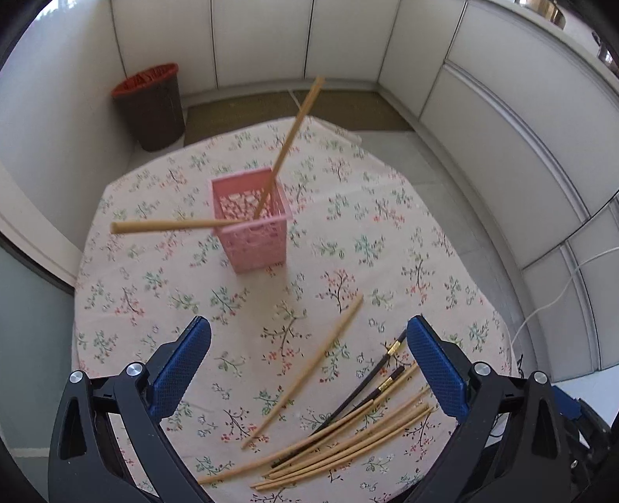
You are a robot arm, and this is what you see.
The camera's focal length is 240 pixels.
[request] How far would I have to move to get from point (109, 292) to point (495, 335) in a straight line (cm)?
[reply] I get 59.3 centimeters.
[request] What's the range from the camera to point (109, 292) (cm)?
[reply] I'd estimate 26.0 centimeters.
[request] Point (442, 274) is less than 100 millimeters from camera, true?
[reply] no
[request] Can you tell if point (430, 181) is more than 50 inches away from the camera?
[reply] no
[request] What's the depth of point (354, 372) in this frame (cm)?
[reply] Point (354, 372) sits about 25.4 centimeters away.
